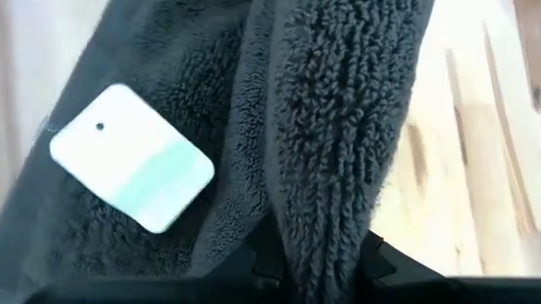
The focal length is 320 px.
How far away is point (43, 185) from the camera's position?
11.9 cm

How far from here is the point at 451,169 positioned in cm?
20.3

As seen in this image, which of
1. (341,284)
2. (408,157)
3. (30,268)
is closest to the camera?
(341,284)

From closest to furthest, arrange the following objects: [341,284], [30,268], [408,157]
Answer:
[341,284]
[30,268]
[408,157]

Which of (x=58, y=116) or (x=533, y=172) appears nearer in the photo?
(x=58, y=116)

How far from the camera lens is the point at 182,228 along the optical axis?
129 mm

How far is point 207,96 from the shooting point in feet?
0.433

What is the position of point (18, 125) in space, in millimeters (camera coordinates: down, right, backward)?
(-10, -98, -124)

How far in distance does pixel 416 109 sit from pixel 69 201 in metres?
0.191

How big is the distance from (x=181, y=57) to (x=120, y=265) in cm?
8.8

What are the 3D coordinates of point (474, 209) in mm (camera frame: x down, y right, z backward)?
(39, 137, -206)

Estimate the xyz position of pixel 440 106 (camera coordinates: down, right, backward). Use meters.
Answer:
(-0.030, 0.111, -0.205)

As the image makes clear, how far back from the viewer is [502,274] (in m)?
0.210

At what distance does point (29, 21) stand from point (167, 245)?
0.106 metres

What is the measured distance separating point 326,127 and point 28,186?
0.115m

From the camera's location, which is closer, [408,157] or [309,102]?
[309,102]

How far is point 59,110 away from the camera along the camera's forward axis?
0.126 m

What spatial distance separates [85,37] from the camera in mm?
135

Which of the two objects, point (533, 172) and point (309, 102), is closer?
point (309, 102)

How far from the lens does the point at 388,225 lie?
0.595 feet

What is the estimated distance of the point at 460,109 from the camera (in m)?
0.211

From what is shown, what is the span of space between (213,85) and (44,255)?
92mm
